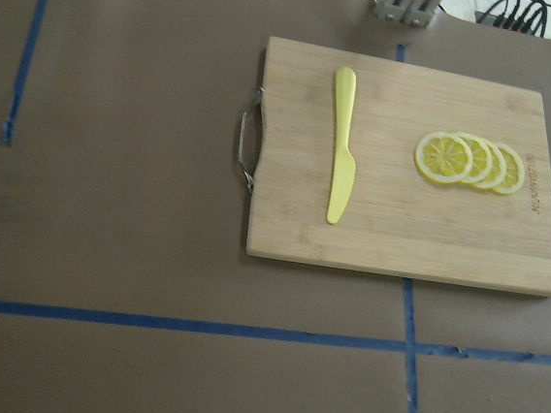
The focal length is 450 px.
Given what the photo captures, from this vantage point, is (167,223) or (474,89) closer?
(167,223)

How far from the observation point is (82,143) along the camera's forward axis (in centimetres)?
43.9

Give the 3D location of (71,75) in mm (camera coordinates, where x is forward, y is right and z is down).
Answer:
(459, -208, -134)

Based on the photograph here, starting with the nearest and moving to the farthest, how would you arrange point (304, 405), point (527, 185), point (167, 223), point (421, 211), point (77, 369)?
point (77, 369) → point (304, 405) → point (167, 223) → point (421, 211) → point (527, 185)

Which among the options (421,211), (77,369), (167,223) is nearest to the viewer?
(77,369)

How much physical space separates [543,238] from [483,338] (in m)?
0.129

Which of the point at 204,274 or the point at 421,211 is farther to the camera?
the point at 421,211

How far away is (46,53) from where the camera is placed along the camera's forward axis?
18.17 inches

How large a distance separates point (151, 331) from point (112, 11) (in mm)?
343

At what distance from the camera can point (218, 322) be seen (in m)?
0.409

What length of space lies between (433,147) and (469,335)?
19.6 centimetres

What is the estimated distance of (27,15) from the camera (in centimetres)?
47.1

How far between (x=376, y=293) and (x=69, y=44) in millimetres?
405

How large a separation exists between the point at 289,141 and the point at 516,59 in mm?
332

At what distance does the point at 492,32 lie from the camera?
58.4 centimetres

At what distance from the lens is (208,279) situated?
1.374ft

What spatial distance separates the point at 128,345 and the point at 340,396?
7.69 inches

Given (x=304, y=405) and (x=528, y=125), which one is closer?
(x=304, y=405)

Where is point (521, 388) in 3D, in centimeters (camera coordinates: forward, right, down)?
(44.1, 24.1, 17.9)

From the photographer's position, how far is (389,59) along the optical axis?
1.769 ft

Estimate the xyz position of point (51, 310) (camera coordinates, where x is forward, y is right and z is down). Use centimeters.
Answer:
(38.6, -19.4, 9.0)

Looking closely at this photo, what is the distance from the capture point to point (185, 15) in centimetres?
50.7

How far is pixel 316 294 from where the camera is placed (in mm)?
434
